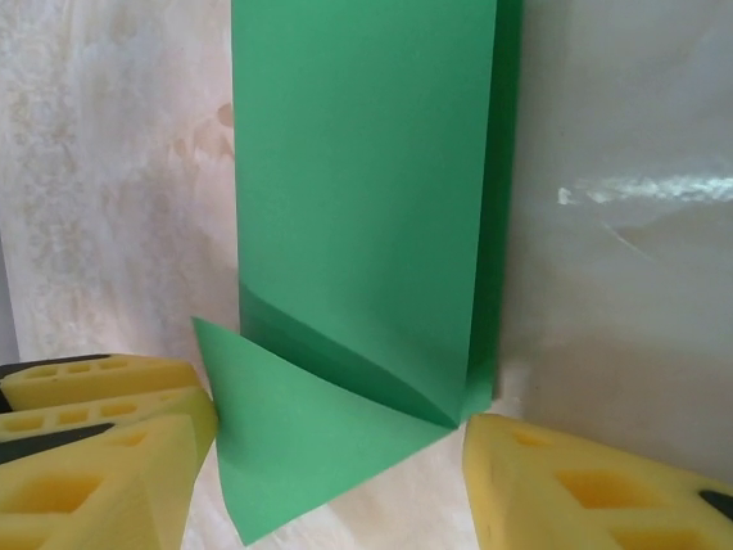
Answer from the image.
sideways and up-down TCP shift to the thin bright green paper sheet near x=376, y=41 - right: 10mm, then up: 65mm
